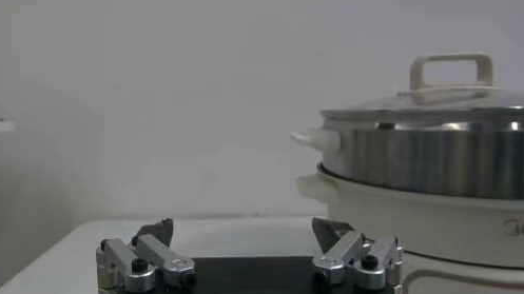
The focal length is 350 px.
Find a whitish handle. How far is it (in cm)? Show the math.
Location: (322, 139)
Opposite edges: (294, 140), (340, 140)
Size in pixels = 340 - 294 = 46 px
Real size: about 4.9 cm
Distance = focal length * real size / size in pixels = 350 * 4.9 / 46 = 37.3 cm
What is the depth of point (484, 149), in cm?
27.1
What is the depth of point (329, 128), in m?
0.390
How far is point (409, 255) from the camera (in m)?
0.316
